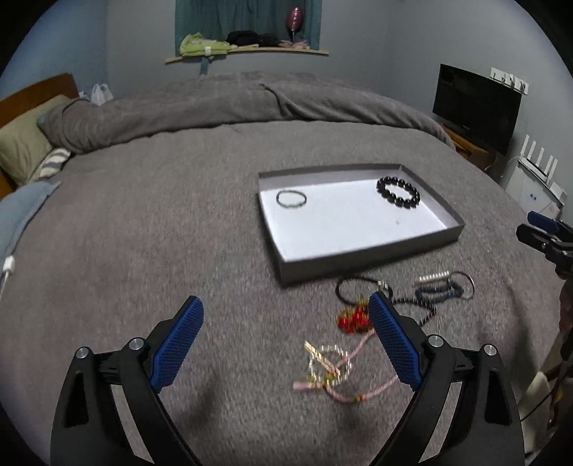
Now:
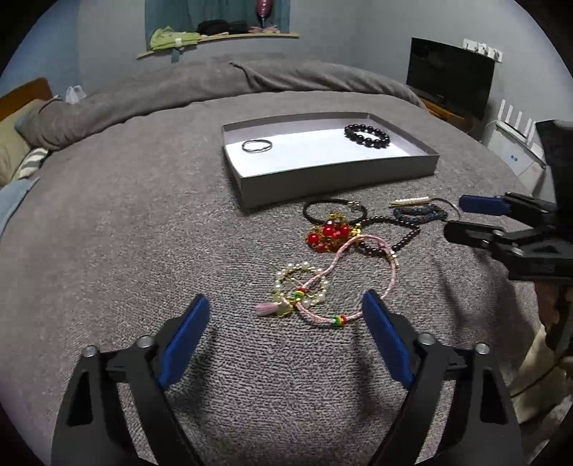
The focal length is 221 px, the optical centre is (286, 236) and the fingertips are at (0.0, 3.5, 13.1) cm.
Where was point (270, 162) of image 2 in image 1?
[306, 226]
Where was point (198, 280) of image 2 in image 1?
[240, 354]
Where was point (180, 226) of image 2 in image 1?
[218, 292]
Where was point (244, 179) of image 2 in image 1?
[286, 263]
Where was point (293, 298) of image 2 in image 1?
[323, 379]
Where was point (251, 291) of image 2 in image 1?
[288, 368]
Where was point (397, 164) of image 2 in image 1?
[424, 240]
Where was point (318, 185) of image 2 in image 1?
[351, 263]
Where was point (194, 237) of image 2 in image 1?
[233, 307]
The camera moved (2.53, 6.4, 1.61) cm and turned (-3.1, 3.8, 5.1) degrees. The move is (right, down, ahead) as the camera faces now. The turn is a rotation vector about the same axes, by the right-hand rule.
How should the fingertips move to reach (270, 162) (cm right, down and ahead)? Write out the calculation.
Same point in image 1: (306, 226)
Lens distortion: small
Without the rotation = (306, 226) rotated by (3.1, -3.8, -5.1) degrees = (290, 213)
Shift in y = 213 − 162 = 51 px
Pixels from centre = 213 − 236 = -23 px
Depth = (focal length × move down − pixels from centre × move ahead) / shift = (221 × 6.4 − (-23) × 1.61) / 51 = (1414.4 − (-37.03)) / 51 = 1451.43 / 51 = 28.5 cm
Right of the camera ≈ -2.1 cm
Down from the camera ≈ -10.0 cm
From the fingertips = (right, down, depth) − fingertips = (-2.1, -10.0, 28.5) − (0.0, 3.5, 13.1) = (-2.1, -13.5, 15.4) cm
Is that point where the fingertips would close? no
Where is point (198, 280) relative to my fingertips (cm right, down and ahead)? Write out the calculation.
Same point in image 1: (240, 354)
Lens distortion: too large to triangulate
Estimated depth ≈ 16.0 cm
Right of the camera ≈ -6.9 cm
Down from the camera ≈ 3.4 cm
From the fingertips = (right, down, depth) − fingertips = (-6.9, 3.4, 16.0) − (0.0, 3.5, 13.1) = (-6.9, -0.1, 2.9) cm
Is that point where the fingertips would close? no
